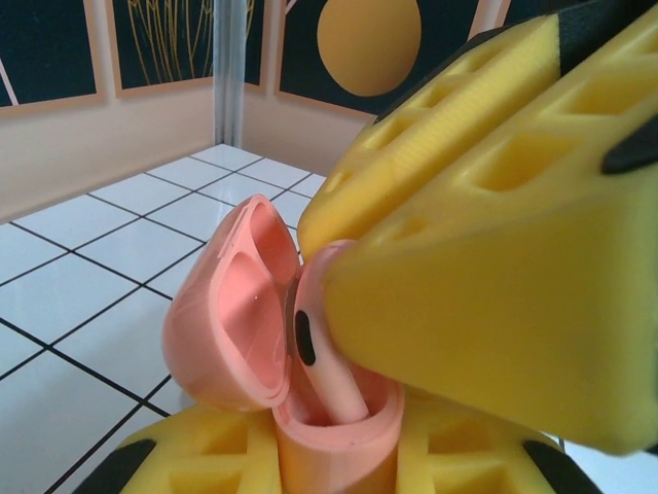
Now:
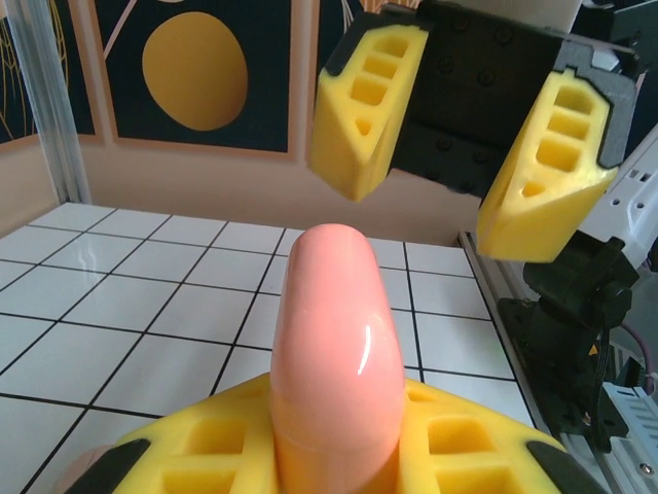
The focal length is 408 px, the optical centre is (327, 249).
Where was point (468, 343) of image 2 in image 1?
hidden
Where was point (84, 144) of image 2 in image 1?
[248, 93]
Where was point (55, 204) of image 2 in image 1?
[211, 144]
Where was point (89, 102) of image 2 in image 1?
[262, 54]
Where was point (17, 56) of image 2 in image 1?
[214, 2]
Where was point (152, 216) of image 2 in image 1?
[294, 170]
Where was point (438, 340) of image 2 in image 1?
hidden
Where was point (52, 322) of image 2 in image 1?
[201, 243]
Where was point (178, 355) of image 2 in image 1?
hidden
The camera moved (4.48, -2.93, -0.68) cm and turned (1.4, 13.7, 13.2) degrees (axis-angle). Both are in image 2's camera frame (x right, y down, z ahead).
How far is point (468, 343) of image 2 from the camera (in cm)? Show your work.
Match in image 1: hidden, so can't triangulate
Depth by eye ~ 46.8 cm
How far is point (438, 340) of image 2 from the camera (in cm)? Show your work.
Match in image 1: hidden, so can't triangulate
Depth by eye ~ 46.8 cm
